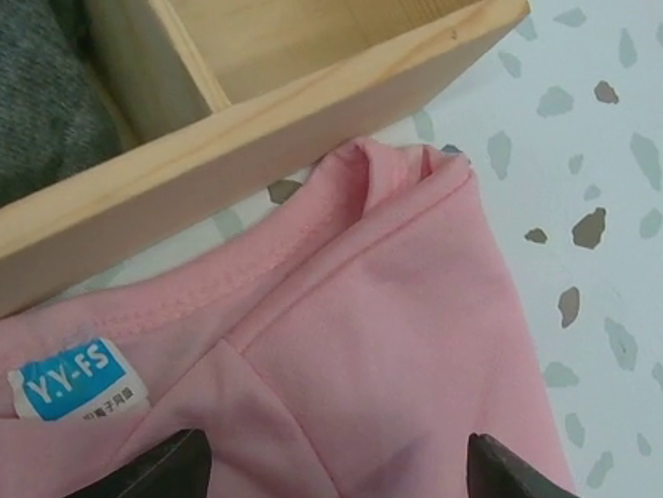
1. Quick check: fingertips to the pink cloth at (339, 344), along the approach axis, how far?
Roughly 0.9 inches
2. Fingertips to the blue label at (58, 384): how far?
Roughly 2.5 inches
